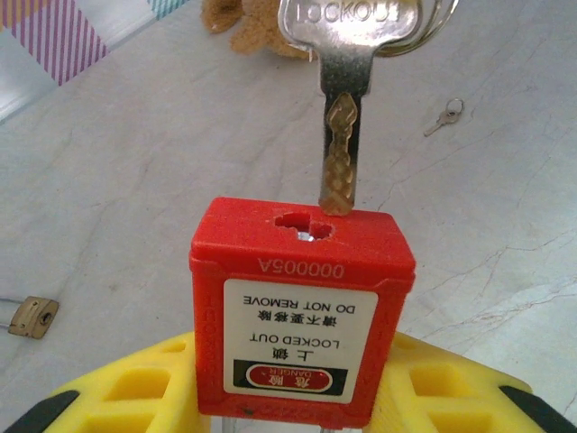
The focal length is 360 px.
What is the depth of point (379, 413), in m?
0.068
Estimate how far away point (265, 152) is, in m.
0.321
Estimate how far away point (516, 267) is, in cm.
21.7
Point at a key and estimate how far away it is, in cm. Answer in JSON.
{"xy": [345, 32], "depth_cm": 6.3}
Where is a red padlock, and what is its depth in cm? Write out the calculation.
Location: (301, 289)
Endpoints: (194, 304), (395, 324)
Span in pixels = √((395 - 194)² + (324 - 304)²) = 202 px
True span ≈ 3.6 cm
Distance from the camera = focal length · true span / span in pixels = 360 · 3.6 / 202 = 6.4 cm
